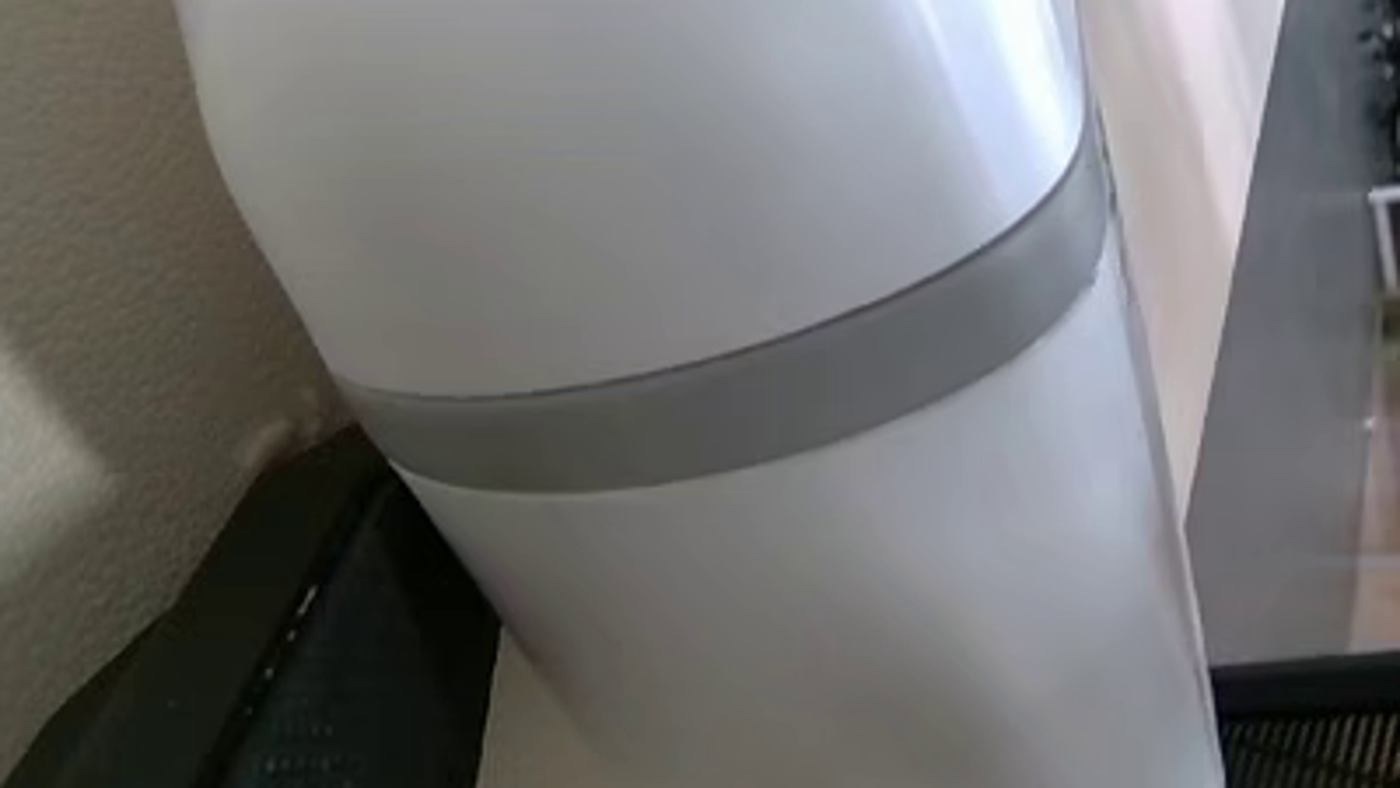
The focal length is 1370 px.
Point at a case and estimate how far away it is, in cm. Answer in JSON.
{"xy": [694, 225], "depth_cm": 6.2}
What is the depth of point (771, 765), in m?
0.083
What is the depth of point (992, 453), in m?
0.071
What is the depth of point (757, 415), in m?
0.066
